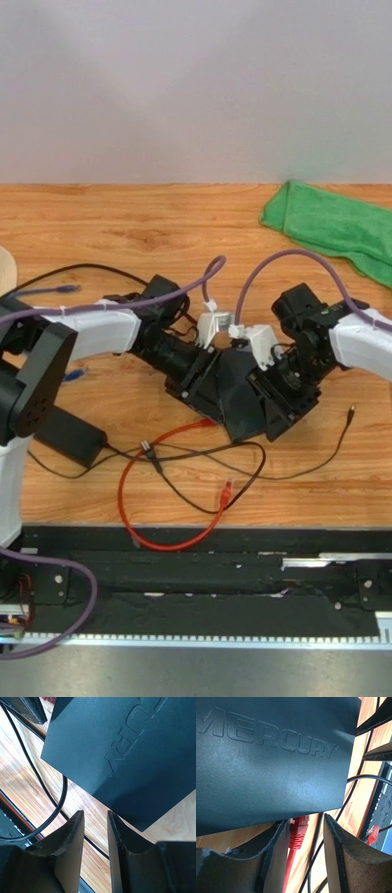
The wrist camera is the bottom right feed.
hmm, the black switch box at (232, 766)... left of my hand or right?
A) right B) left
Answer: B
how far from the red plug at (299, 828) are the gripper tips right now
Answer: 1.0 centimetres
